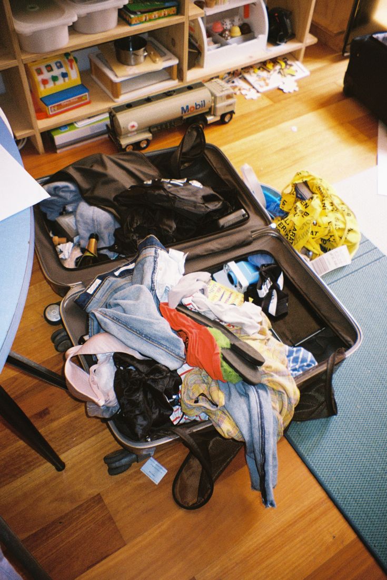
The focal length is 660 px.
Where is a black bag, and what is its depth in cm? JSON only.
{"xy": [166, 211], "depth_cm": 168.6}
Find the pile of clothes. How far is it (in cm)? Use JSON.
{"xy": [186, 358], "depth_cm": 138.0}
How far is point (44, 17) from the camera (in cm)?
180.0
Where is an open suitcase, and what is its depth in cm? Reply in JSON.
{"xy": [211, 255], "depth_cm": 167.7}
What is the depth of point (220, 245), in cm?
167.4
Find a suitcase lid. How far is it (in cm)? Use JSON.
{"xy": [194, 247], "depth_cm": 166.4}
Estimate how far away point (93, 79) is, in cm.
219.5
